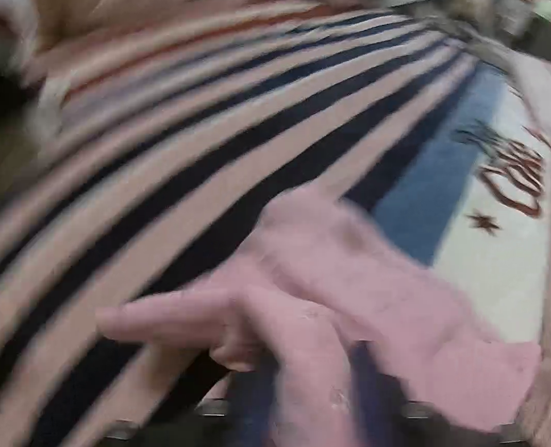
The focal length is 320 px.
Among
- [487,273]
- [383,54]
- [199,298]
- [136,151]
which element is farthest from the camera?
[383,54]

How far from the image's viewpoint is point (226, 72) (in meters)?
0.424

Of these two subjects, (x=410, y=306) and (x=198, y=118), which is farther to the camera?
(x=198, y=118)

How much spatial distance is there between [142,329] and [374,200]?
22.0 centimetres

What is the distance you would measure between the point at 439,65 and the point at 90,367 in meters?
0.822

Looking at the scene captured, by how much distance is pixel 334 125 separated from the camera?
0.356m

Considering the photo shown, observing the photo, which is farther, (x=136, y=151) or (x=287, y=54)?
(x=287, y=54)

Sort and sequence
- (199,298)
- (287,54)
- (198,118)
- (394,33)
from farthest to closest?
1. (394,33)
2. (287,54)
3. (198,118)
4. (199,298)

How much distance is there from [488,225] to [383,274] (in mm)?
181

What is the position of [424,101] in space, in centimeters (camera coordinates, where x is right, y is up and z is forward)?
(23.3, 20.7, 45.0)

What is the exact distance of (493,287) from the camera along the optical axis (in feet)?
0.747

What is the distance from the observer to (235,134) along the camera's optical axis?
32.1cm

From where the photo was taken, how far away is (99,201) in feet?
0.814

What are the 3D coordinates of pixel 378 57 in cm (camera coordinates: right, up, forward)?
(19.4, 34.4, 55.8)

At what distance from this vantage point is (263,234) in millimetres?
195

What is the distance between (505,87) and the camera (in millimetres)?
642

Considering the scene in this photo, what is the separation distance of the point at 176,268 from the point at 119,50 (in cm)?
49.8

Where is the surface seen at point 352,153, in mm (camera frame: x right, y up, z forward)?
(79, 75, 322)

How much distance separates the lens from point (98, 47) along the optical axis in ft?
1.609

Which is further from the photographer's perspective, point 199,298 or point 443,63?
point 443,63

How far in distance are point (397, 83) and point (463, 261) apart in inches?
14.34

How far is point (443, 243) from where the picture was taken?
0.255 metres

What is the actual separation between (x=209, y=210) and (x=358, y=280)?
0.131 m
